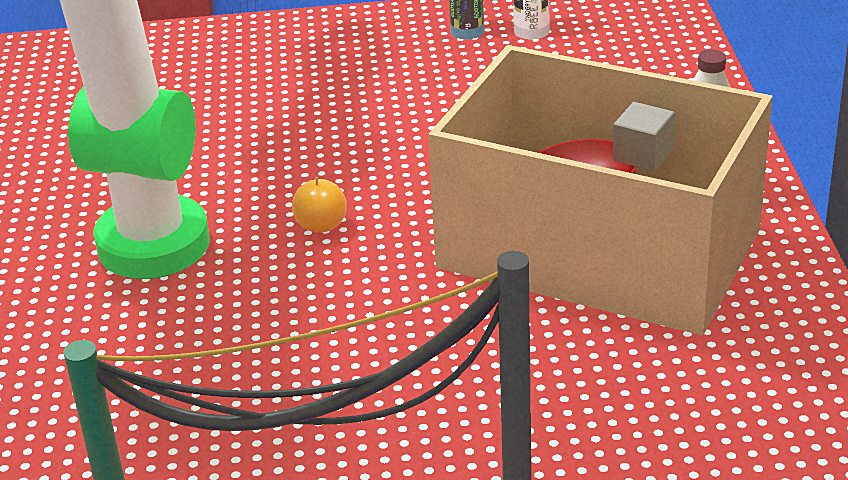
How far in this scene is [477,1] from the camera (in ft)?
6.854

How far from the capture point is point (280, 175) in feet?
6.130

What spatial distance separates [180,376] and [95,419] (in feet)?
0.992

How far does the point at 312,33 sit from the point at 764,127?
741mm

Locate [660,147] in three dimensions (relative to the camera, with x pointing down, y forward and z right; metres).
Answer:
(-0.096, 1.641, 0.246)

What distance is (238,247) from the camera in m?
1.754

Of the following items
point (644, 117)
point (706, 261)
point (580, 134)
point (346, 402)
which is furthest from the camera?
point (580, 134)

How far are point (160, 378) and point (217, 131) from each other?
46.6 centimetres

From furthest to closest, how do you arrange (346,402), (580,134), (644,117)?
(580,134), (644,117), (346,402)

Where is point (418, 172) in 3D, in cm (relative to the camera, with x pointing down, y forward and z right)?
(-8.0, 185.9, -0.6)

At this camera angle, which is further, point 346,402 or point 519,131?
point 519,131

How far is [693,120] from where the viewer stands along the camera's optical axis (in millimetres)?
1685

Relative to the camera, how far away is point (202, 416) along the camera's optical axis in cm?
128.9

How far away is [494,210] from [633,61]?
50.9cm

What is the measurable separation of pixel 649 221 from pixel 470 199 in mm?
195

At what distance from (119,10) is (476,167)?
0.386 metres

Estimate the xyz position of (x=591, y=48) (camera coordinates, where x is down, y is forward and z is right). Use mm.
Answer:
(-252, 2080, 221)

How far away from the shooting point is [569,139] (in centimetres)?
177.3

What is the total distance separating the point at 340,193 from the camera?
1750 mm

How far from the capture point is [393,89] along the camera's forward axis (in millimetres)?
2019

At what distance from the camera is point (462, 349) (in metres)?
1.592

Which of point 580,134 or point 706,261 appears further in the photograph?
point 580,134

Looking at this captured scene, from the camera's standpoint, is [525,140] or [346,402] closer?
[346,402]
